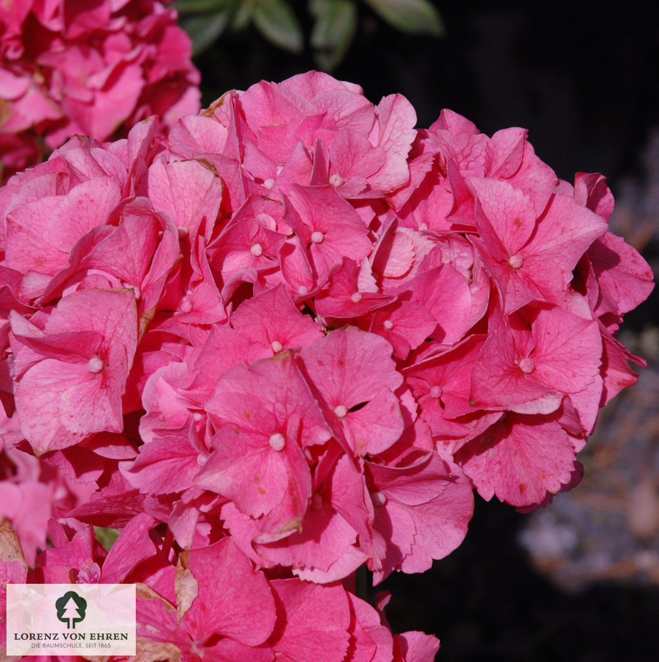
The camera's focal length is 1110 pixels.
Q: Camera distance of the green leaf near (x=205, y=28) (inches)? Roughly is fine. Write numbers in words.
A: Nineteen inches.
